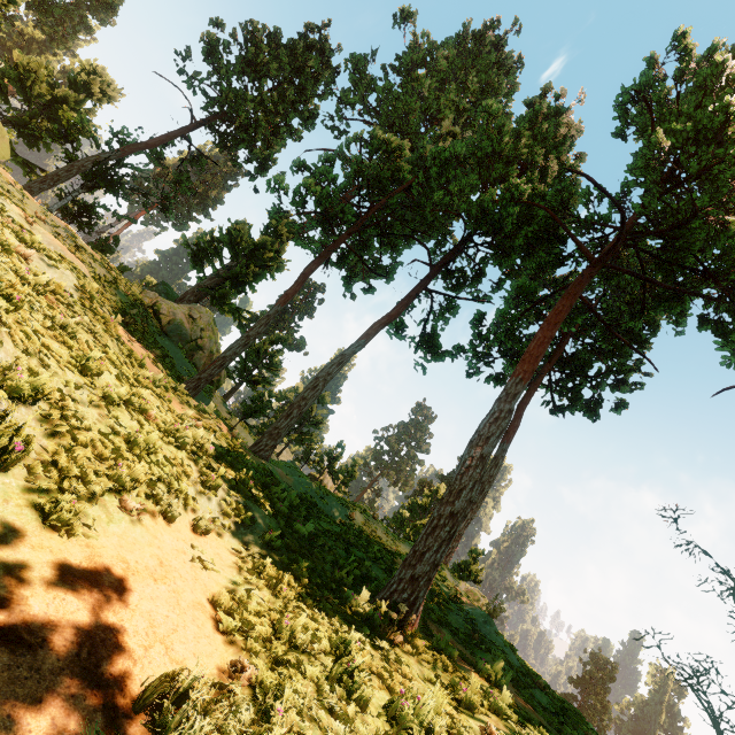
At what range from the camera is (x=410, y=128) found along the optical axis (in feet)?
122

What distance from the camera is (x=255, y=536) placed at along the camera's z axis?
28.0ft

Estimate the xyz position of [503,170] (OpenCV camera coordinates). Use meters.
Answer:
(7.71, -11.16, 20.83)

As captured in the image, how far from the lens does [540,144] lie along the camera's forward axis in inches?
867

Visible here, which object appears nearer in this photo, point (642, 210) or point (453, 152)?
point (642, 210)

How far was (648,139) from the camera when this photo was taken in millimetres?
14461

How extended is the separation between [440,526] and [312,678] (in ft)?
16.8

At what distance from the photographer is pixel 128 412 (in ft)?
25.2

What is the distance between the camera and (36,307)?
7.38 meters

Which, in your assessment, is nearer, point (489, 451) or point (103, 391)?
point (103, 391)

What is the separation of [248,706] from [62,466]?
3940 millimetres

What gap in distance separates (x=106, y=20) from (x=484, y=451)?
7828 cm

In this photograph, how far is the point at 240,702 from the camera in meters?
3.79

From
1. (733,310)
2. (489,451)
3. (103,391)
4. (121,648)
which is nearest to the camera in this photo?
(121,648)

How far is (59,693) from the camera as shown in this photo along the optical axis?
9.17ft

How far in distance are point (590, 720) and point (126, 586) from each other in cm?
7271

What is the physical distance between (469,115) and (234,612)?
173 feet

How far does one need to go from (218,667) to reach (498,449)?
19.6m

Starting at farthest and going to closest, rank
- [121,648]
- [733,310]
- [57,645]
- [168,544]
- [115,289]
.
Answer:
[115,289] > [733,310] > [168,544] > [121,648] > [57,645]

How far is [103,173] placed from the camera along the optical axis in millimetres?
28641

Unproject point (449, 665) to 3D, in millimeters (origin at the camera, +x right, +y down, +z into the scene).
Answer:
(1648, 5981, 7375)

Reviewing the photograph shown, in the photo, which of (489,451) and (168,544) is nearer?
(168,544)

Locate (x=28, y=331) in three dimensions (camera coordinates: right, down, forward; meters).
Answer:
(-5.97, -0.64, 6.47)
